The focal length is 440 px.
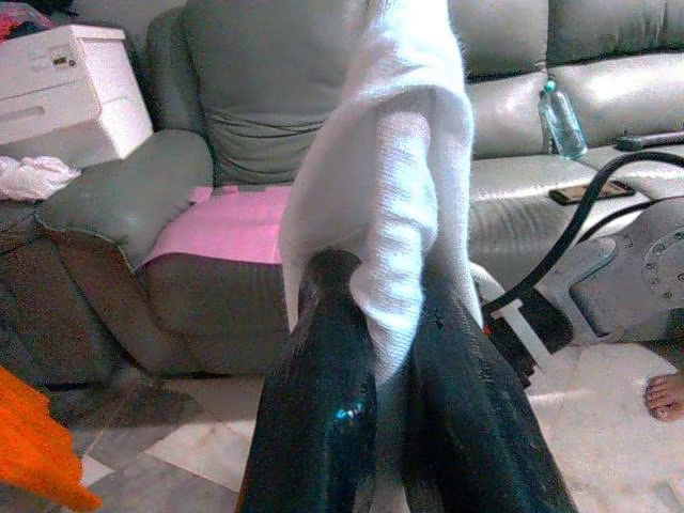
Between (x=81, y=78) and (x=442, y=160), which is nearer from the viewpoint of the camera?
(x=442, y=160)

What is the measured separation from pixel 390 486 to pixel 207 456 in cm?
101.0

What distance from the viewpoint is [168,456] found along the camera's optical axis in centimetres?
94.7

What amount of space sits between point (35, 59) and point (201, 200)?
44.1 cm

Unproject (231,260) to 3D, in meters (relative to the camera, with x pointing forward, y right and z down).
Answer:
(0.847, -0.222, 0.007)

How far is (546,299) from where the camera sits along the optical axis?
11.37 inches

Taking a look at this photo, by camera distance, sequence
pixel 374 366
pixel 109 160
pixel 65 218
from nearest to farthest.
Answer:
pixel 374 366 < pixel 65 218 < pixel 109 160

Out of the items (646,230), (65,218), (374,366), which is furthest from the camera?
(65,218)

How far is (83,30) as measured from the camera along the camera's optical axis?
36.89 inches

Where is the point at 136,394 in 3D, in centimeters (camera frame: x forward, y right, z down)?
(109.6, -53.1, 35.3)

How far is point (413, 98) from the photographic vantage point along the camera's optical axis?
69mm

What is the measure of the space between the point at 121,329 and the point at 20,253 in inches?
10.21

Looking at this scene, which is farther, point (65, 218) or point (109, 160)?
point (109, 160)

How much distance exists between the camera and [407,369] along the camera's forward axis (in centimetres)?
6.3

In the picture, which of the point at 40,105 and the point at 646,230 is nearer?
the point at 646,230

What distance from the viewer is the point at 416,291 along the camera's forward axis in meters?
0.065

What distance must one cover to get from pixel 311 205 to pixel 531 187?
1153 mm

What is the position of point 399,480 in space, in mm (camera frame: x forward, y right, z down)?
(67, 9, 35)

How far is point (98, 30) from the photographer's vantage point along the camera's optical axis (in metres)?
1.003

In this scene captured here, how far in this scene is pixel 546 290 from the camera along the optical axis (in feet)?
0.956

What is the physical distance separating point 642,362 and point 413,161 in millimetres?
1255

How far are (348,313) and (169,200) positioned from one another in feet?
3.438

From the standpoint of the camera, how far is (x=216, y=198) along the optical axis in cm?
111.5
